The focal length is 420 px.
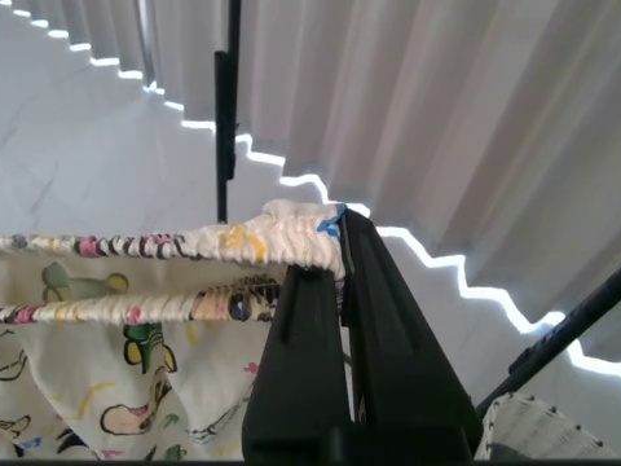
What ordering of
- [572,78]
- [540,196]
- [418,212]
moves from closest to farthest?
[572,78] < [540,196] < [418,212]

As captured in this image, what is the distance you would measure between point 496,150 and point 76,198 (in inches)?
54.73

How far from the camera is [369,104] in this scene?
4.587 feet

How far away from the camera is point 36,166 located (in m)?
1.50

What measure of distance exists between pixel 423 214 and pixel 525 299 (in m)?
0.45

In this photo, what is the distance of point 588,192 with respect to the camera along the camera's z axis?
117.4 centimetres

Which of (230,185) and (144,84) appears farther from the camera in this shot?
(144,84)

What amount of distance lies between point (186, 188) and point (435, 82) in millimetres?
933

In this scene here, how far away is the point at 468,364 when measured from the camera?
1242mm

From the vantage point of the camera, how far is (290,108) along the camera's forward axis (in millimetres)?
1623

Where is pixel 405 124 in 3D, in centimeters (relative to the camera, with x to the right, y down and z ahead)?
(30.7, -35.4, 138.1)

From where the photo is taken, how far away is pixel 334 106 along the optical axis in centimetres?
155.9

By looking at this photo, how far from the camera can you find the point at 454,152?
4.523 ft

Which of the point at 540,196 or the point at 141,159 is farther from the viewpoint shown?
the point at 141,159

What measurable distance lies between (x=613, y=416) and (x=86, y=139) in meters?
2.03

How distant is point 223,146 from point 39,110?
4.298 feet

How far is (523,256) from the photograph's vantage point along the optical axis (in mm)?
1402

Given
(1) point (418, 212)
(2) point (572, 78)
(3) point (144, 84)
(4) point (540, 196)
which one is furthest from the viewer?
(3) point (144, 84)

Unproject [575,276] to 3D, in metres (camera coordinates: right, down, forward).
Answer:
(0.819, 0.135, 1.316)

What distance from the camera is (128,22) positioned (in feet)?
6.13

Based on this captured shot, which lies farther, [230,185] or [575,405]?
[230,185]

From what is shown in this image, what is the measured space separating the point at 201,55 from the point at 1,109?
0.87 m

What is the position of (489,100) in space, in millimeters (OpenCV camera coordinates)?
(509, -379, 1209)
